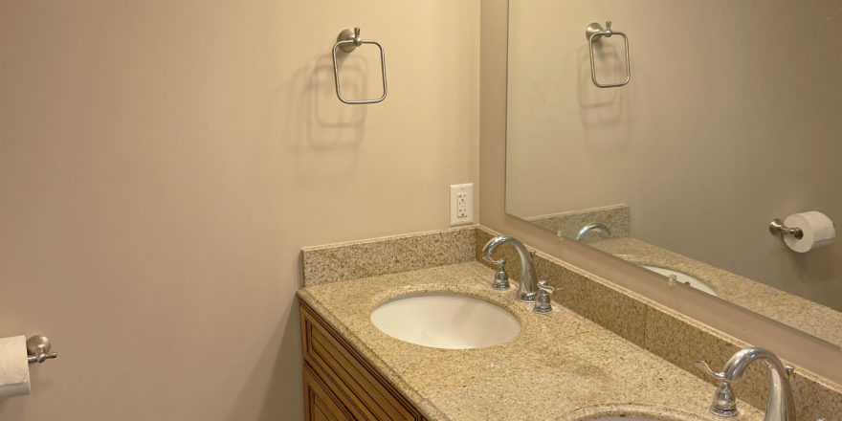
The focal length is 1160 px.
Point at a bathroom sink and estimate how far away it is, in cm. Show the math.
Pixel: (446, 321)
Endpoints: (371, 316), (519, 327)
Apparent span = sqrt((519 - 371)**2 + (327 - 316)**2) = 148 px
Real span ~ 38.2 cm
Depth = focal length * real span / apparent span = 1160 * 38.2 / 148 = 299.4 cm
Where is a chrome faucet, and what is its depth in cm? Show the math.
Pixel: (525, 266)
Endpoints: (496, 236), (536, 294)
Apparent span = sqrt((536 - 496)**2 + (294 - 236)**2) = 70 px
Real span ~ 17.5 cm
Depth = focal length * real span / apparent span = 1160 * 17.5 / 70 = 290.0 cm
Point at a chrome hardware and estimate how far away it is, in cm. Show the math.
Pixel: (349, 47)
Endpoints: (347, 30), (367, 102)
Apparent span = sqrt((367 - 347)**2 + (102 - 30)**2) = 75 px
Real span ~ 18.9 cm
Depth = focal length * real span / apparent span = 1160 * 18.9 / 75 = 292.3 cm
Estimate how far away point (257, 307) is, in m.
3.01
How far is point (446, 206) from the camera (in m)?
3.20
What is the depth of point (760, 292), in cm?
239.7
